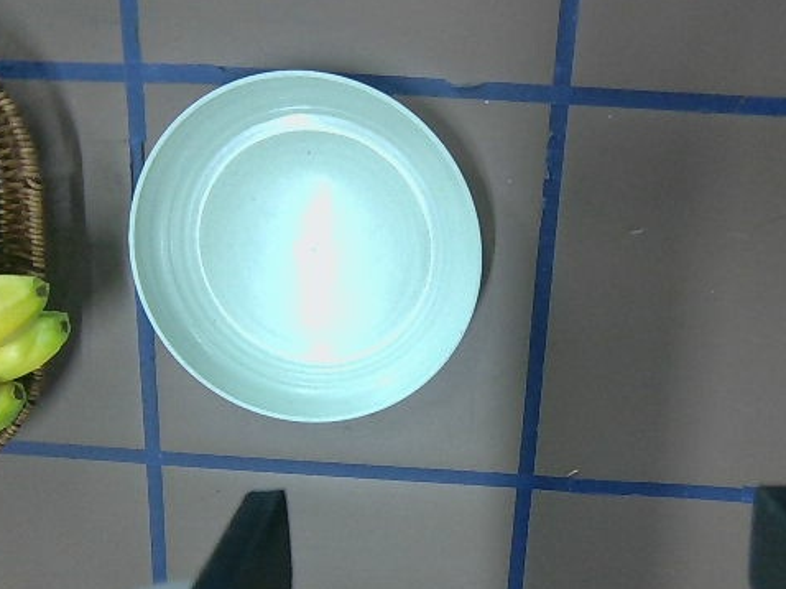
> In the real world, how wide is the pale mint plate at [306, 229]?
0.197 meters.
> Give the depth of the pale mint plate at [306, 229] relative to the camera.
0.447 meters.
